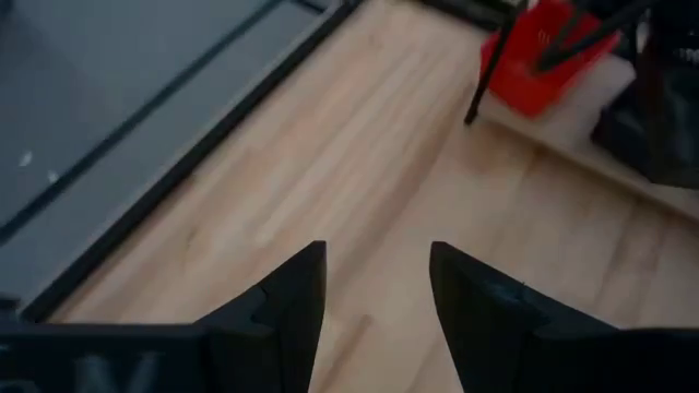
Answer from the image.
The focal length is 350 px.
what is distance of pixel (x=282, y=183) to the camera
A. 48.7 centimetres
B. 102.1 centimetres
A. 48.7 centimetres

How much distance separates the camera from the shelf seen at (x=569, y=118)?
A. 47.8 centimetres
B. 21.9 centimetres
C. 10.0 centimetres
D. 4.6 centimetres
A. 47.8 centimetres

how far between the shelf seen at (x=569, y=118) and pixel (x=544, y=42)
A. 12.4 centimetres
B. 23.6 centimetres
A. 12.4 centimetres

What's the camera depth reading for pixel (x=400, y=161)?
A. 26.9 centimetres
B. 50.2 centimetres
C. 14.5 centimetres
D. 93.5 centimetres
B. 50.2 centimetres

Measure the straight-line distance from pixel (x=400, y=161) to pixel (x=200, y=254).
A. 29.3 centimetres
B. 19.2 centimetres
A. 29.3 centimetres

